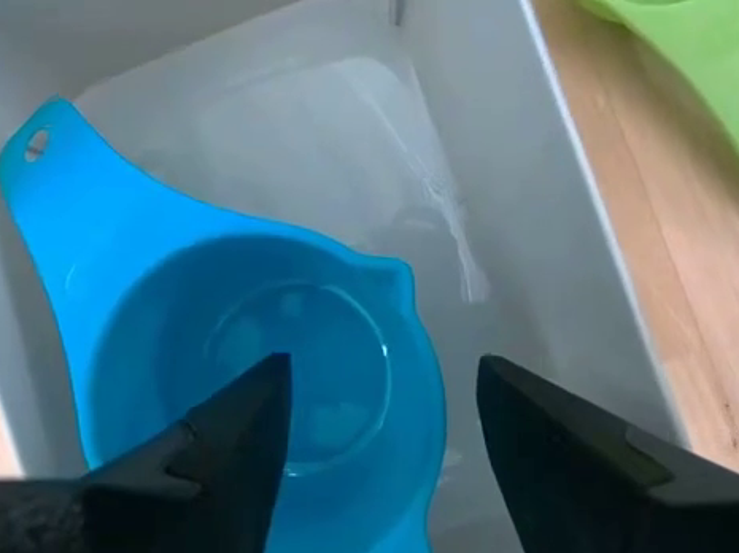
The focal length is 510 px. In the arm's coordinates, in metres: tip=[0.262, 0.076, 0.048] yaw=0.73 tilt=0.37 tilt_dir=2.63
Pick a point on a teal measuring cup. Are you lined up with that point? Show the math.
Teal measuring cup: at (332, 359)
Spot straight below the gripper: (397, 348)
Gap right in the image ≈ -0.020 m
Gap up in the image ≈ -0.005 m
Image right, in the arm's axes = (cos(yaw), sin(yaw)) = (cos(0.73), sin(0.73)) = (0.745, 0.667)
Image up, in the arm's axes = (-sin(yaw), cos(yaw)) = (-0.667, 0.745)
Move = gap right × image right + gap up × image up = -0.020 × (0.745, 0.667) + (-0.005) × (-0.667, 0.745) = (-0.012, -0.017) m
Goal = tip + move = (0.262, 0.076) + (-0.012, -0.017) = (0.250, 0.059) m
Distance to move = √((-0.012)² + (-0.017)²) = 0.021 m
Lined up (within 0.02 m)? 0.021 ≥ 0.02, so no
